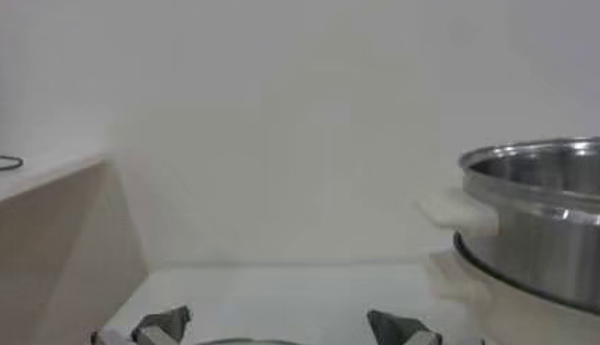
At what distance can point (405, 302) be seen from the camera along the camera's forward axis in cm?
62.4

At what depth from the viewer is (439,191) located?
0.431 metres

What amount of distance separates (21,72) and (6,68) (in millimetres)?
29

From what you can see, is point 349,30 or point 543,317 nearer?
point 543,317

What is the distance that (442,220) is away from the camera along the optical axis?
14.20 inches

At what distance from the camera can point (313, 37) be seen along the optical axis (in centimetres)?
71.1

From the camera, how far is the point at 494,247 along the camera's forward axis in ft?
1.188

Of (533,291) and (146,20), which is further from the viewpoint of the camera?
(146,20)

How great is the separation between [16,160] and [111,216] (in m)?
0.179

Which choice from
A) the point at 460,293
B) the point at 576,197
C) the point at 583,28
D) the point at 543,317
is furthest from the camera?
the point at 583,28

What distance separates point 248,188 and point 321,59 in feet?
0.764

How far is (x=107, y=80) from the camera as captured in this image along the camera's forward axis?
743 mm

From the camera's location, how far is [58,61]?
743 millimetres

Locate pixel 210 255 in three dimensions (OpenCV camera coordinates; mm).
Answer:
(-156, 145, 783)

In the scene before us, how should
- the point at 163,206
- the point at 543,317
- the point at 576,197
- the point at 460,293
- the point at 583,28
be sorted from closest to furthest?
1. the point at 576,197
2. the point at 543,317
3. the point at 460,293
4. the point at 583,28
5. the point at 163,206

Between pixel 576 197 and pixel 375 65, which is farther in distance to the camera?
pixel 375 65

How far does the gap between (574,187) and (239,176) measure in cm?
46.3

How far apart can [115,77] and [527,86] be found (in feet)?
2.069

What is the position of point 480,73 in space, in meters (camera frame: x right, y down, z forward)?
(0.259, -0.142, 0.702)

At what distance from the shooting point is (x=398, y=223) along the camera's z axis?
29.73 inches

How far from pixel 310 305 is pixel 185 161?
0.314m

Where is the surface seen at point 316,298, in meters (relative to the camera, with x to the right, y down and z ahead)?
(0.021, 0.178, 0.648)

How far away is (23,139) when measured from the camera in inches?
30.37
